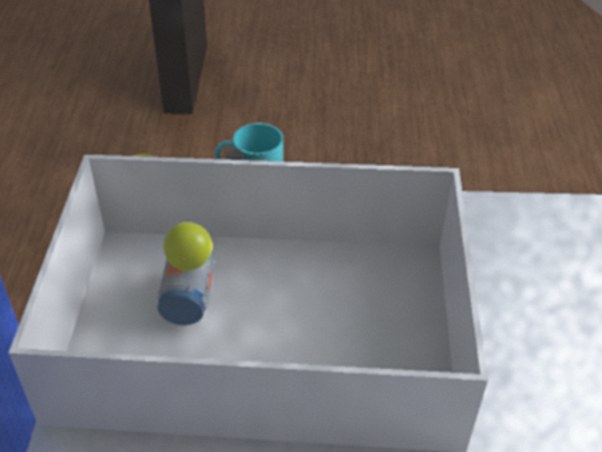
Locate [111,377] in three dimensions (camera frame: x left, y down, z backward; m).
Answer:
(0.246, 0.197, -1.024)

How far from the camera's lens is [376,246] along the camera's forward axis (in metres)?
1.38

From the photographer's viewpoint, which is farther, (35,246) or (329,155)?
(329,155)

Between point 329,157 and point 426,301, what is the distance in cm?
171.3

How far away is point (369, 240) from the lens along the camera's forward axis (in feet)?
4.52

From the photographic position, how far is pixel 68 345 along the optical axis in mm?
1215

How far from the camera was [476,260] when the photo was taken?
1362 mm

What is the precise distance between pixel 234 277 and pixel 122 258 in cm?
19.9

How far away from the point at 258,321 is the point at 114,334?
227 millimetres

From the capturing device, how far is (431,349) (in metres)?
1.22

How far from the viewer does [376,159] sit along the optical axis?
295.1 centimetres

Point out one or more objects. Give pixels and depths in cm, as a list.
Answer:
- jar (185,293): 119.8 cm

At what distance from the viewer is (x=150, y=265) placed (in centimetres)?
133.9

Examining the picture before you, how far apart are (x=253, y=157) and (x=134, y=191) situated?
0.22m

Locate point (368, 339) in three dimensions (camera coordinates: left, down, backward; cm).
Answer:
(-10.4, 17.4, -123.5)

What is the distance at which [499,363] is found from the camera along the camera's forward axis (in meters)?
1.21

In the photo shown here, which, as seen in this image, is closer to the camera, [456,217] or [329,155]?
[456,217]
